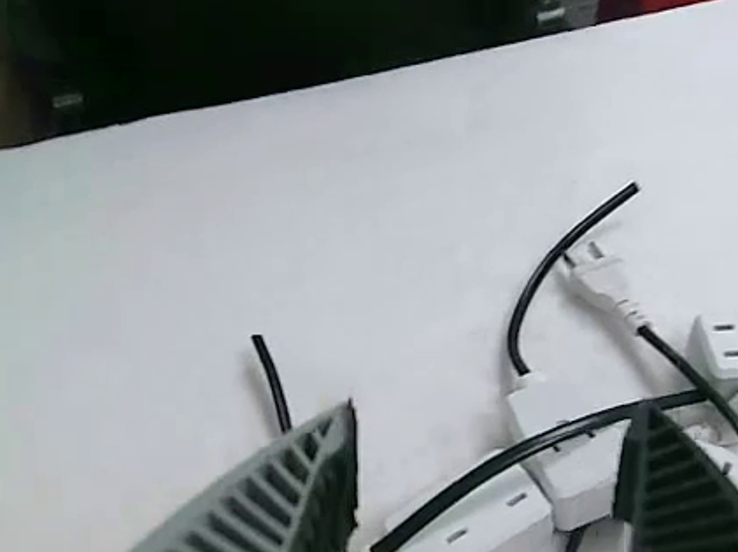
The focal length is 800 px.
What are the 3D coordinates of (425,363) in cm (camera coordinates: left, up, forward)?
(-1.9, -3.0, 27.1)

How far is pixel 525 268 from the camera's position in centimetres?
29.4

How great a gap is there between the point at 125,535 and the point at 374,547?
83mm

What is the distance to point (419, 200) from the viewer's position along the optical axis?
322 millimetres

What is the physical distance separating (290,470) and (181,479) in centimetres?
16.1

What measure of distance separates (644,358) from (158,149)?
22.9cm

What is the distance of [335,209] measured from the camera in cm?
32.4

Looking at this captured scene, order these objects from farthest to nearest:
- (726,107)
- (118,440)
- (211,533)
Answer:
(726,107), (118,440), (211,533)

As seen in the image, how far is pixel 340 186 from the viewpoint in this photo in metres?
0.333

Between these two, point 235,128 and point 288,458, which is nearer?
point 288,458

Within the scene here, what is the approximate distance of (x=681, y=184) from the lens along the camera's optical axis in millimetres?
313

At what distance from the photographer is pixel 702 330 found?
0.881ft

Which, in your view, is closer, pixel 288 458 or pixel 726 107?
pixel 288 458

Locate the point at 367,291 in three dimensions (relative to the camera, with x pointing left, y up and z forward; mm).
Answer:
(1, -6, 294)

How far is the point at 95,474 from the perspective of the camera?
0.879ft

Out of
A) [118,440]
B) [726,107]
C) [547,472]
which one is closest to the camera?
[547,472]

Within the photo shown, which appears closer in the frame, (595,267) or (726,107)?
(595,267)

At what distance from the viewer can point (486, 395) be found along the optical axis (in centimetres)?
26.1

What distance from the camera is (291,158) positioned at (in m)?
0.348

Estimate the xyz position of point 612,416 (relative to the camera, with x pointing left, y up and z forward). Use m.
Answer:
(-0.071, -0.041, 0.231)

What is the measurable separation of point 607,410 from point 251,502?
6.09 inches

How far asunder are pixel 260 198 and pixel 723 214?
183mm

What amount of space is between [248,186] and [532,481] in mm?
175
